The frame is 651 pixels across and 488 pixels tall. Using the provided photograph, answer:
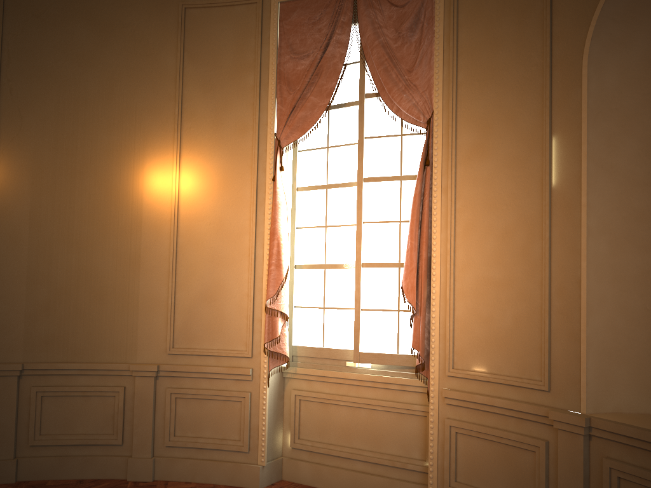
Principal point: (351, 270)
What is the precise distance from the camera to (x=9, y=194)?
4.34 m

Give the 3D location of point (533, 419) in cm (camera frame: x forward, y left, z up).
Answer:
(304, -98, -81)

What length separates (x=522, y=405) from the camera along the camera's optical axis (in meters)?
3.07

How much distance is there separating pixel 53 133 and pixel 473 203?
130 inches

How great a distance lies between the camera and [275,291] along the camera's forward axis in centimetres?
410

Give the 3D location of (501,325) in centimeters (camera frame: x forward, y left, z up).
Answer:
(326, -87, -32)

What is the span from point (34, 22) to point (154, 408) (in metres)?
3.18

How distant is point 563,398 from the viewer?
2.93 meters

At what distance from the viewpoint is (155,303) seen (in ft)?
14.6

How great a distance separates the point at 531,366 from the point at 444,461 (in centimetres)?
86

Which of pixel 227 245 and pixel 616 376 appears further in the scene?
pixel 227 245

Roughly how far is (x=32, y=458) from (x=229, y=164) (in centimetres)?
269

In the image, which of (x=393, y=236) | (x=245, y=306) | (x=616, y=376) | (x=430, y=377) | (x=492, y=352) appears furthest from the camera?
(x=245, y=306)

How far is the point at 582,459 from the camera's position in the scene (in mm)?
2762

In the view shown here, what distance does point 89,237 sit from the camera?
4.45 metres

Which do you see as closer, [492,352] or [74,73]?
[492,352]

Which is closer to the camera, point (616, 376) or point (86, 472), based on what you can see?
point (616, 376)

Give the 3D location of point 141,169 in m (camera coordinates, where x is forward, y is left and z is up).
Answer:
(4.50, 1.68, 0.80)

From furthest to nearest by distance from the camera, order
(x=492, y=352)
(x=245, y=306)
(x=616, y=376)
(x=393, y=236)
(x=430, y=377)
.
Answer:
(x=245, y=306), (x=393, y=236), (x=430, y=377), (x=492, y=352), (x=616, y=376)

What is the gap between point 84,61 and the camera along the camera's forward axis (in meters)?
4.50

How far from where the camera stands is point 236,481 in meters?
4.24

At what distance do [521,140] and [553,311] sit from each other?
0.99 m

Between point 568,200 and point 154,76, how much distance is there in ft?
11.0
